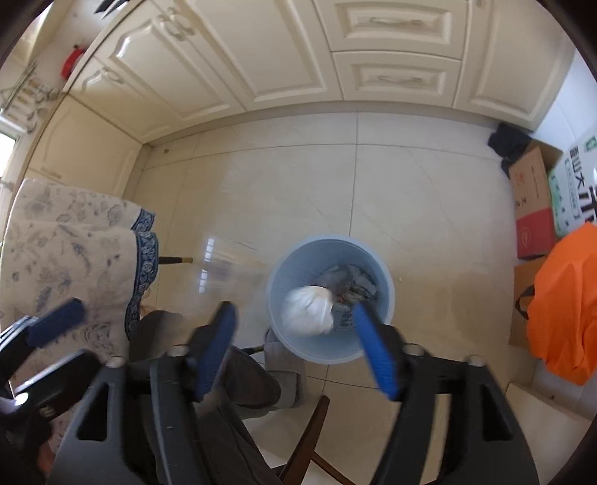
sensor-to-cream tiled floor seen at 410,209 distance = 64 cm.
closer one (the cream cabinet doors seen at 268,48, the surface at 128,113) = The cream cabinet doors seen at 268,48.
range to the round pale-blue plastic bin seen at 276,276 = 46 cm.
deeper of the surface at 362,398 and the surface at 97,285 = The surface at 362,398.
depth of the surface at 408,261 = 61 cm.
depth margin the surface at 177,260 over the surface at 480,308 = 28 cm.
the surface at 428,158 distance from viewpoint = 65 cm.
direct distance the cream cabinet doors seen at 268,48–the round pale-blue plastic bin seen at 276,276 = 66 cm.
